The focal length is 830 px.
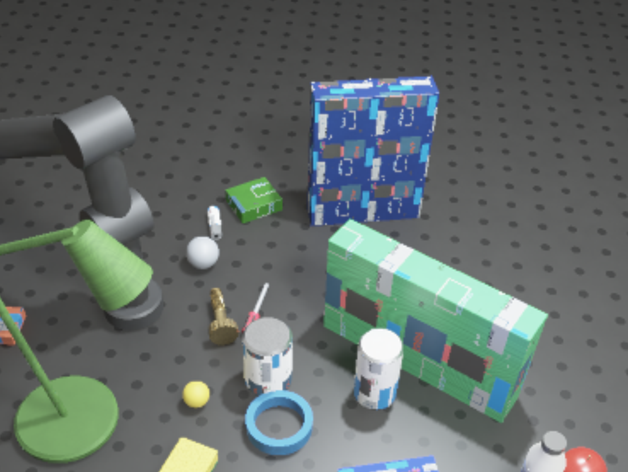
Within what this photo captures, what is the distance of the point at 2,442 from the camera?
1.20 meters

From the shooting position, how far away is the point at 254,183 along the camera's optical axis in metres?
1.60

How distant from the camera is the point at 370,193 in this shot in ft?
4.99

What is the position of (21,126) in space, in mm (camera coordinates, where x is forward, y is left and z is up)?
(1202, 416, 154)

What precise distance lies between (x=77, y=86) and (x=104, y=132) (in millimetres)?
797

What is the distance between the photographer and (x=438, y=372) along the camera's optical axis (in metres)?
1.27

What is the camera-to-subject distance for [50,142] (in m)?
1.17

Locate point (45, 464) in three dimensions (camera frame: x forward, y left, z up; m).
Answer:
(1.177, 0.386, -0.328)

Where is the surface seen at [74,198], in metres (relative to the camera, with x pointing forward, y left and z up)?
(1.595, 0.456, 0.070)

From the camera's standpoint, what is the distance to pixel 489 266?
149.3cm

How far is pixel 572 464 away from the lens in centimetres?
113.5

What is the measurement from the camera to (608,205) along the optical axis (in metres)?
1.62

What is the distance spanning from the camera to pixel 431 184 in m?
1.66
